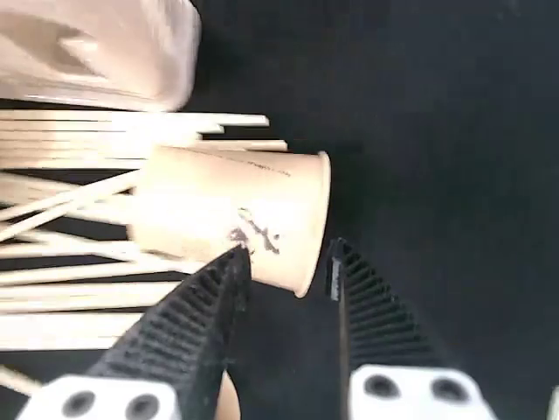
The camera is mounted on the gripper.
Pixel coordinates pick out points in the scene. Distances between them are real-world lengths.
Say how far the spot at (522, 191) is from the spot at (470, 62). -> 9 cm
What's the straight distance from the spot at (362, 381) over to the spot at (555, 352)? -> 26 cm
The spot at (470, 62) — depth? -> 25 cm
What's the depth to the spot at (362, 381)? -> 8 cm
Give the depth of the spot at (155, 168) relative to the camera. -> 18 cm
From where this photo was taken, how far away is the spot at (167, 158)? -> 19 cm
